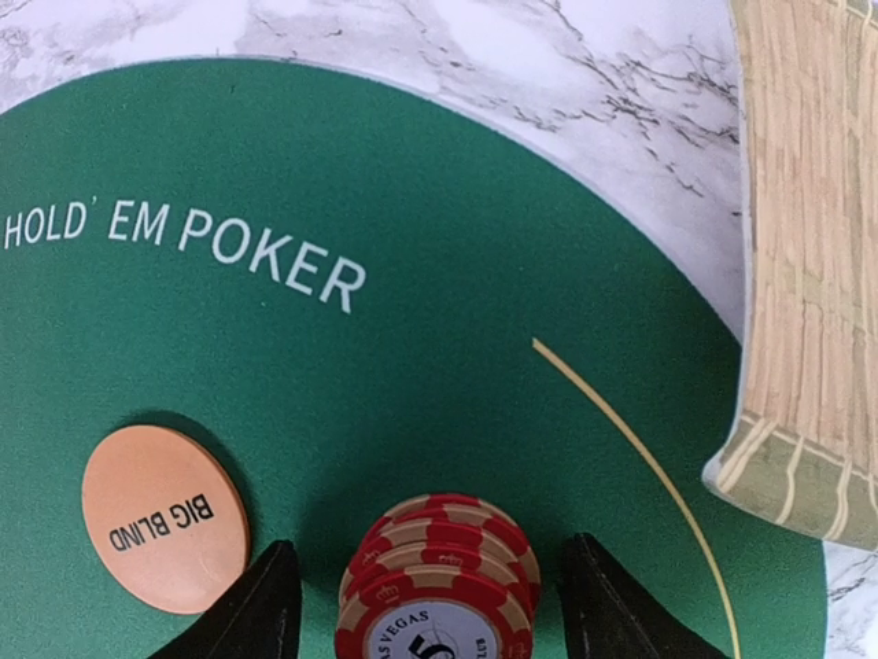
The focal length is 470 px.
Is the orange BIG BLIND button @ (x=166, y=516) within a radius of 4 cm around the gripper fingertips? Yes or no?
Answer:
No.
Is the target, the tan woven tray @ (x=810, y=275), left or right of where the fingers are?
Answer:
Right.
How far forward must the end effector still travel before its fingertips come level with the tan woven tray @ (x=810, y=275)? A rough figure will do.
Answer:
About 0.01 m.
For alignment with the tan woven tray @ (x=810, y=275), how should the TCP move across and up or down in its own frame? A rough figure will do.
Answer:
Right: 0.08 m; up: 0.06 m.
